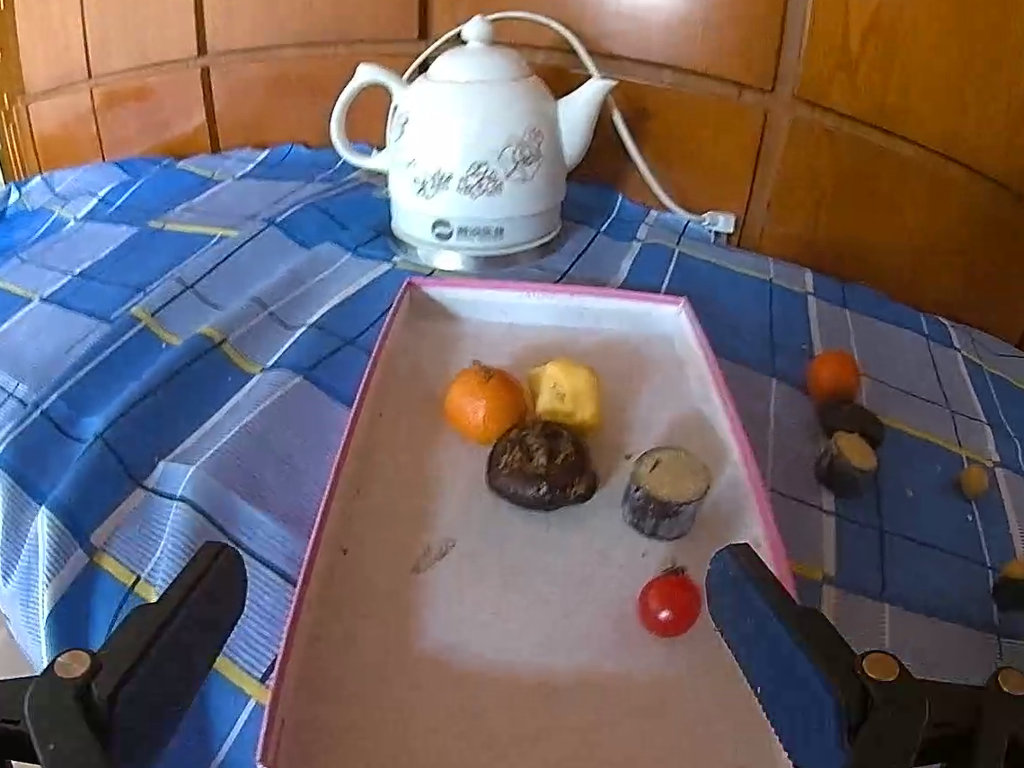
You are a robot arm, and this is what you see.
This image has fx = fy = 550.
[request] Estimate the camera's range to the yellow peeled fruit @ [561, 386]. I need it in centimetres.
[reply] 28 cm
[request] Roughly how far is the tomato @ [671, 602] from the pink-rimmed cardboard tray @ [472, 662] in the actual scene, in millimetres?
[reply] 79 mm
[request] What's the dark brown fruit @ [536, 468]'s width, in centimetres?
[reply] 5 cm
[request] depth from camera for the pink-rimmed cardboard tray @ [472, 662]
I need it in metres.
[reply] 0.19 m
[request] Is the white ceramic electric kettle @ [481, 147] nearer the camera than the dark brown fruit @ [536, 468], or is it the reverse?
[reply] the dark brown fruit
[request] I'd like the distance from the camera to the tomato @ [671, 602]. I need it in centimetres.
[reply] 19 cm
